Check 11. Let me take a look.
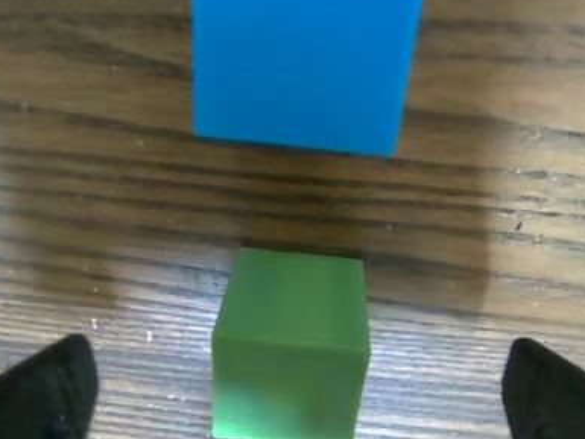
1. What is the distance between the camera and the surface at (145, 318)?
Around 11.5 centimeters
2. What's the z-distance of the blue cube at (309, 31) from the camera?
Around 6.2 centimeters
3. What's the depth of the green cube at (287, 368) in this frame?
Around 8.3 centimeters
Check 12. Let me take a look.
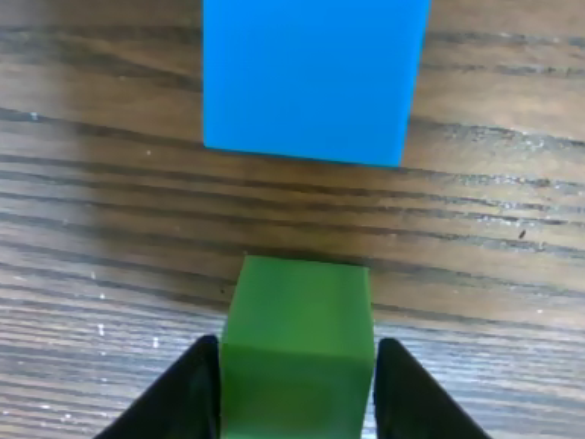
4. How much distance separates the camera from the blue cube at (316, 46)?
Around 6.2 centimeters
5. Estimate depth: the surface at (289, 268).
Around 10.2 centimeters
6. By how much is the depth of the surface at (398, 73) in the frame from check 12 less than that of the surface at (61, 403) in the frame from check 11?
2.4 centimeters
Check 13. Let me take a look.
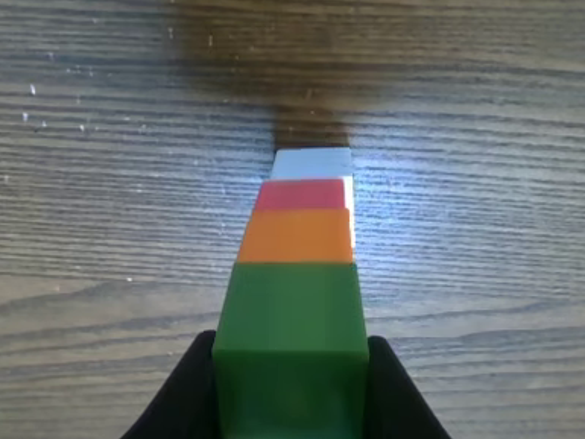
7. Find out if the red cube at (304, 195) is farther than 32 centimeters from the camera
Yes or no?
No
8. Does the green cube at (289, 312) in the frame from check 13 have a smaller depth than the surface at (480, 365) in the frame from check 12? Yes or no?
Yes
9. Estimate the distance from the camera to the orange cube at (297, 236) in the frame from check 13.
Around 11.7 centimeters
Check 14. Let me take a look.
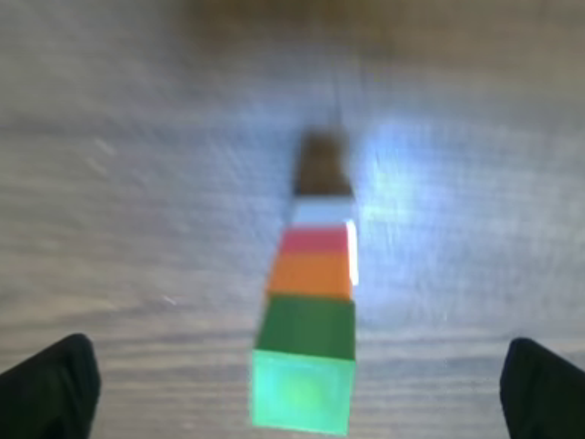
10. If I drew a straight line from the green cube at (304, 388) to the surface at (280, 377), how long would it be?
Around 0.7 centimeters
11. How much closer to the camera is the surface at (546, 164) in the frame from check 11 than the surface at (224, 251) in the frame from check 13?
10.6 centimeters
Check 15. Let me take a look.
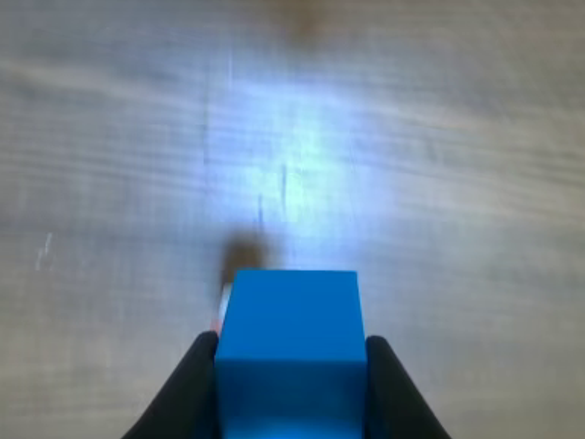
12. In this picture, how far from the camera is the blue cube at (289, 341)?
Around 8.4 centimeters
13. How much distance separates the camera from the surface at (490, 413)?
Around 29.0 centimeters
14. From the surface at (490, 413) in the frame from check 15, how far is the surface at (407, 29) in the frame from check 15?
Around 22.2 centimeters
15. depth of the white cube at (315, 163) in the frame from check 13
Around 16.3 centimeters
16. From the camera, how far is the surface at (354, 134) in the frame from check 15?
Around 21.6 centimeters
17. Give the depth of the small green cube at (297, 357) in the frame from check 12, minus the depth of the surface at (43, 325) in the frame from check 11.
-3.6 centimeters
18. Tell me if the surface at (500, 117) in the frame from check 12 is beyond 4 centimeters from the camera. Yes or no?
Yes
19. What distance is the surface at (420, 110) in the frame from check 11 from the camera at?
Around 8.8 centimeters
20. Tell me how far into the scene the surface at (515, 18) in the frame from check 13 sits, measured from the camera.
Around 15.1 centimeters
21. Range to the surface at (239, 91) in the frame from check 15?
Around 20.9 centimeters
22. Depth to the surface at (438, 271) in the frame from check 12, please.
Around 10.4 centimeters
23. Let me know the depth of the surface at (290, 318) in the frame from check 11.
Around 8.6 centimeters
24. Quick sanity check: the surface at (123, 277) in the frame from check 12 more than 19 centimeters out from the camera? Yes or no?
No
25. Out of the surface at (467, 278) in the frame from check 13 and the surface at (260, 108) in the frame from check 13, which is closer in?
The surface at (260, 108) in the frame from check 13
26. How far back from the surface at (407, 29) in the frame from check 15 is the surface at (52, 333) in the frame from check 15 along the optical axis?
Around 6.1 centimeters
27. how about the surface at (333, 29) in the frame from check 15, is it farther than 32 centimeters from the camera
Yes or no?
No
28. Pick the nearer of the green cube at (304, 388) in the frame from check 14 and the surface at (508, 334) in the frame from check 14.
The green cube at (304, 388) in the frame from check 14
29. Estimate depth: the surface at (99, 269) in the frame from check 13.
Around 20.5 centimeters
